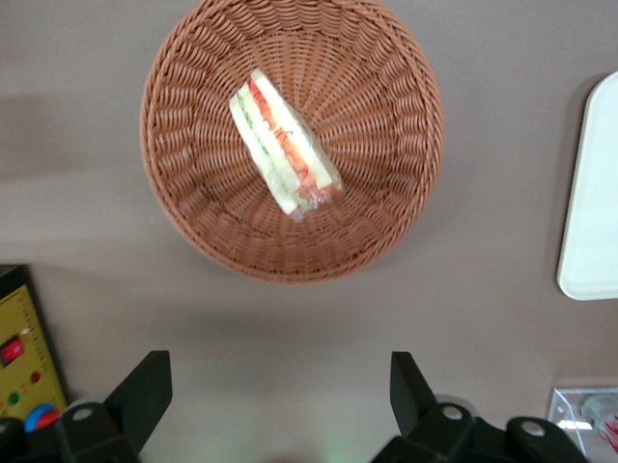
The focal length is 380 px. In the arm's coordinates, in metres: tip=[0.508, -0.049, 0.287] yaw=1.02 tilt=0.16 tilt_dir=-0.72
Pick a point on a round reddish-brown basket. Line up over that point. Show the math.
Round reddish-brown basket: at (386, 203)
Going straight down, the gripper lands at: (305, 203)
Offset right in the image ≈ 0.089 m
Offset up in the image ≈ 0.006 m
Image right, in the arm's axes = (cos(yaw), sin(yaw)) = (cos(1.02), sin(1.02)) = (0.523, 0.852)
Image up, in the arm's axes = (-sin(yaw), cos(yaw)) = (-0.852, 0.523)
Move = offset right * image right + offset up * image up = 0.089 * (0.523, 0.852) + 0.006 * (-0.852, 0.523) = (0.041, 0.079) m
New position = tip + move = (0.508, -0.049) + (0.041, 0.079) = (0.549, 0.030) m
Distance to move = sqrt(0.041^2 + 0.079^2) = 0.089 m
Lined up before moving (within 0.02 m)? 0.089 >= 0.02, so no
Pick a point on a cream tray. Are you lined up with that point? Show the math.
Cream tray: at (590, 193)
Going straight down, the gripper lands at: (305, 203)
Offset right in the image ≈ 0.327 m
Offset up in the image ≈ 0.008 m
Image right, in the arm's axes = (cos(yaw), sin(yaw)) = (cos(1.02), sin(1.02)) = (0.523, 0.852)
Image up, in the arm's axes = (-sin(yaw), cos(yaw)) = (-0.852, 0.523)
Move = offset right * image right + offset up * image up = 0.327 * (0.523, 0.852) + 0.008 * (-0.852, 0.523) = (0.164, 0.283) m
New position = tip + move = (0.508, -0.049) + (0.164, 0.283) = (0.672, 0.234) m
Distance to move = sqrt(0.164^2 + 0.283^2) = 0.327 m
Lined up (within 0.02 m)? 0.327 >= 0.02, so no
